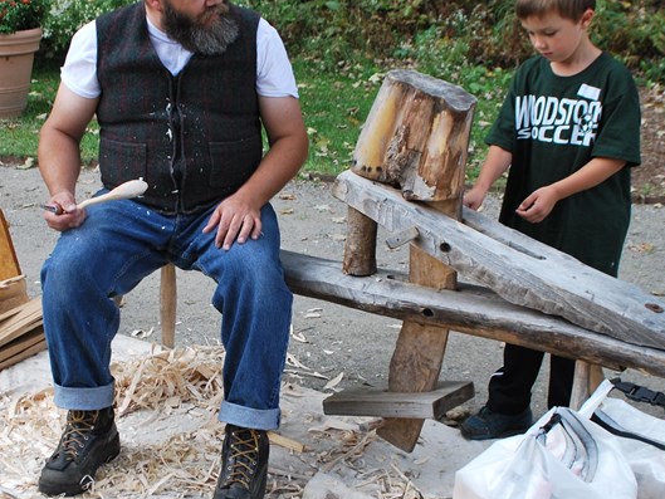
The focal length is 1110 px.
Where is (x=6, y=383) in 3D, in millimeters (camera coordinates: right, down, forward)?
(-1215, 502, 4087)

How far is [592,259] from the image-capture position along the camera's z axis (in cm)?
351

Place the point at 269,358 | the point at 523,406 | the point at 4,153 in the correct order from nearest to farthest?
the point at 269,358
the point at 523,406
the point at 4,153

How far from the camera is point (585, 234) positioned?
138 inches

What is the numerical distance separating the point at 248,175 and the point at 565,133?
993 mm

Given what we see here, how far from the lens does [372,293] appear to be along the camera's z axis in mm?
3419

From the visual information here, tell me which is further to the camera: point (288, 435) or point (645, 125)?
point (645, 125)

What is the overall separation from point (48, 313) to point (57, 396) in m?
0.27

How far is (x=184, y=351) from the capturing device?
4.29 m

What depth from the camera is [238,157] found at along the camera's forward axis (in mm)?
3474

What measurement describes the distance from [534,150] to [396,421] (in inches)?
38.6

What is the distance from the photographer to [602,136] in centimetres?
334

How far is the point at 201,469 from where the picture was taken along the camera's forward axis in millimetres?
3551

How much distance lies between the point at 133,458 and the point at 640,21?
24.4 feet

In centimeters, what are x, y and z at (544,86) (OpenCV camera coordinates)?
(66, -51, 349)

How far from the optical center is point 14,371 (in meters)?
4.17

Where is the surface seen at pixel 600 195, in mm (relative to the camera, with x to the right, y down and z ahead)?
(829, -167, 3479)

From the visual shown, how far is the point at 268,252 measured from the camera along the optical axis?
10.9ft

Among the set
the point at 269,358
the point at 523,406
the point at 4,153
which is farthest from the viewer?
the point at 4,153

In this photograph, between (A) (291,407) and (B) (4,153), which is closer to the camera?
(A) (291,407)

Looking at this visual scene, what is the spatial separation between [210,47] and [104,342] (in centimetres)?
96

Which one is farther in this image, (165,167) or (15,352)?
(15,352)

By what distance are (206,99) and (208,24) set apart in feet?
0.75
